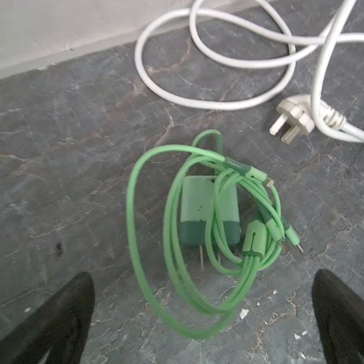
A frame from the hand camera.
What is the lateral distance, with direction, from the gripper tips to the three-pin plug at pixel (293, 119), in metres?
Close to 0.077 metres right.
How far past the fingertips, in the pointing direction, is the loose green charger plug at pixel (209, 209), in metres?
Around 0.069 metres to go.
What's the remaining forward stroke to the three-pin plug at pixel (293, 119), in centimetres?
12.7 centimetres ahead.
